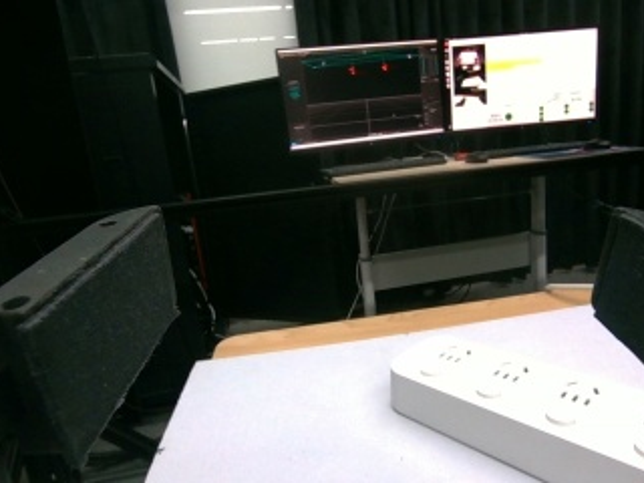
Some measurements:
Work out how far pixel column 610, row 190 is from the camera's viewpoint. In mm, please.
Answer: 2391 mm
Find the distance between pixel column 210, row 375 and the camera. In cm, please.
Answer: 39.5 cm
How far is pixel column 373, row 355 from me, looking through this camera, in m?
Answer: 0.393 m
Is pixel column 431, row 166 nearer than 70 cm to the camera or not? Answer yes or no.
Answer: no
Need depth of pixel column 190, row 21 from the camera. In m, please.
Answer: 2.103 m
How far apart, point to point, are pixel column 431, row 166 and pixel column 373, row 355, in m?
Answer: 1.236 m
